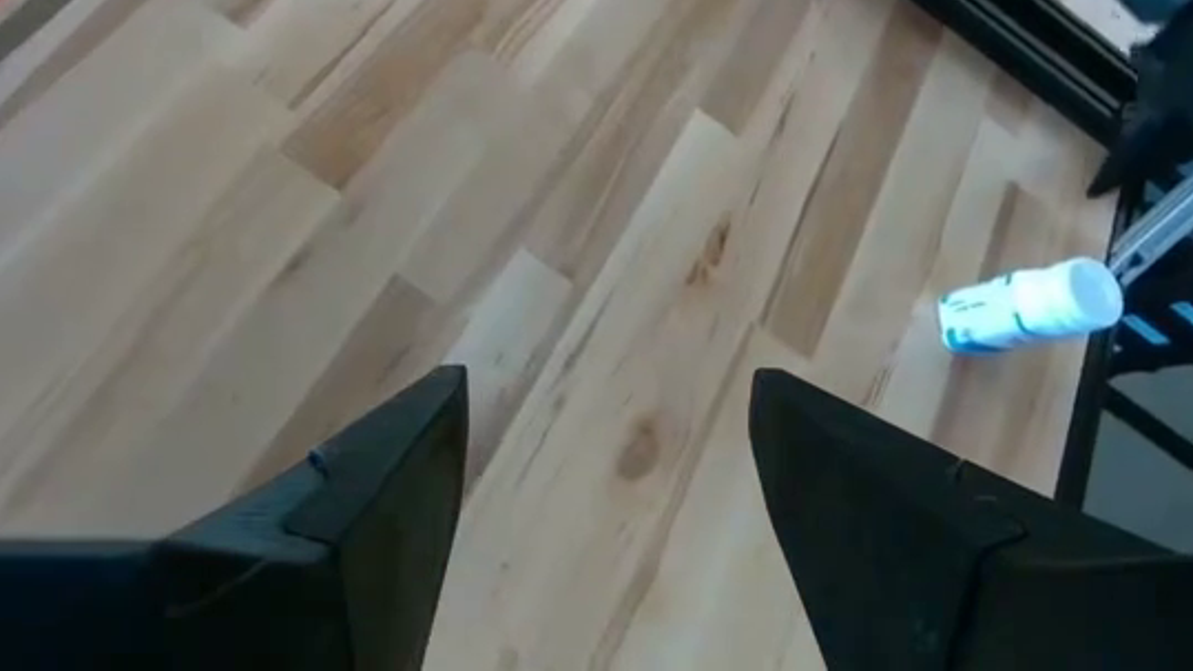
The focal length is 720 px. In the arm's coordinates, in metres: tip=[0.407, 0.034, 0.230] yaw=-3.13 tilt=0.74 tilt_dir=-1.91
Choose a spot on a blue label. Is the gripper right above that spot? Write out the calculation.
Blue label: pixel (1030, 306)
Spot straight below the gripper: (422, 487)
Error right in the picture ~ 0.314 m
Error up in the picture ~ 0.096 m
Picture right, in the arm's axes = (cos(yaw), sin(yaw)) = (cos(-3.13), sin(-3.13)) = (-1.000, -0.012)
Picture up, in the arm's axes = (-sin(yaw), cos(yaw)) = (0.012, -1.000)
Move = error right * picture right + error up * picture up = 0.314 * (-1.000, -0.012) + 0.096 * (0.012, -1.000) = (-0.313, -0.100) m
Goal = tip + move = (0.407, 0.034) + (-0.313, -0.100) = (0.094, -0.066) m
Distance to move = sqrt((-0.313)**2 + (-0.100)**2) = 0.329 m
Lined up (within 0.02 m)? 0.329 >= 0.02, so no
